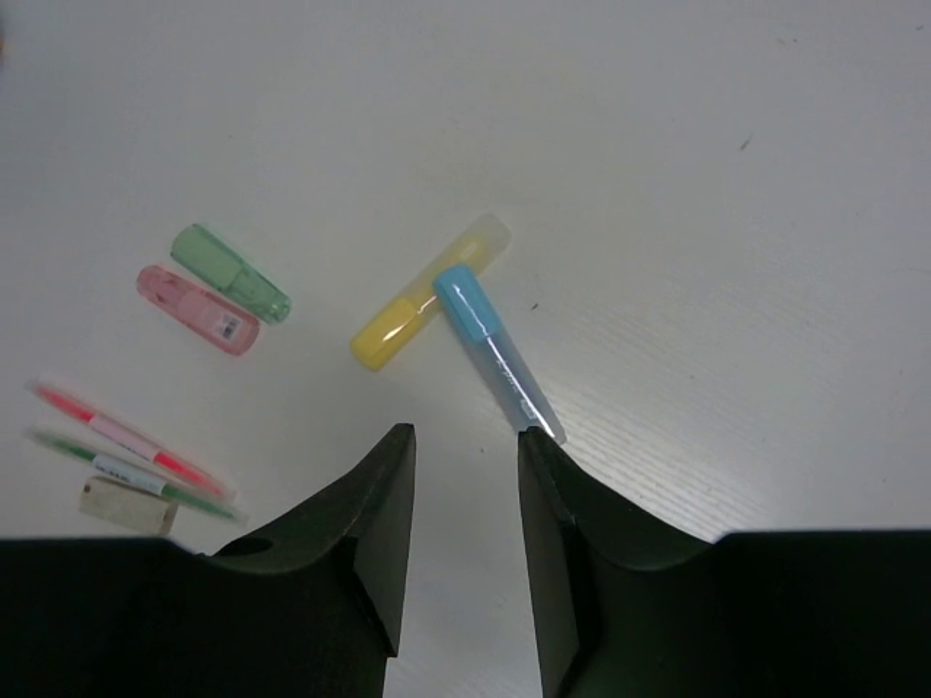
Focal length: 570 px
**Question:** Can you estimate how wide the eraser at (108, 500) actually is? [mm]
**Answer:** Just about 23 mm.

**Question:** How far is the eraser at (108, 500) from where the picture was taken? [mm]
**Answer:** Approximately 336 mm.

